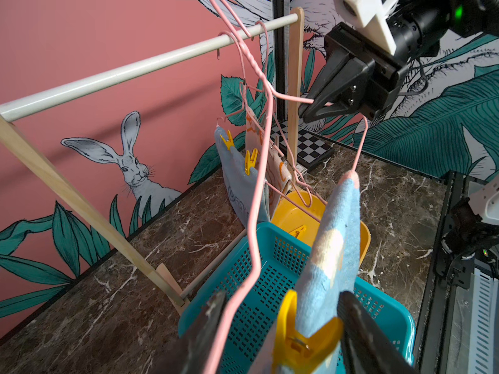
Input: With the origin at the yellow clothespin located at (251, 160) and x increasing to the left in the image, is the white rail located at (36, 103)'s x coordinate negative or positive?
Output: positive
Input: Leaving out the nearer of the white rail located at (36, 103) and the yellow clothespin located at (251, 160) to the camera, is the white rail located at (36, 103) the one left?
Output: no
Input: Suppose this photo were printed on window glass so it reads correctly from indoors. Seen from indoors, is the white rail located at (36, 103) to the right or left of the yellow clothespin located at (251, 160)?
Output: left
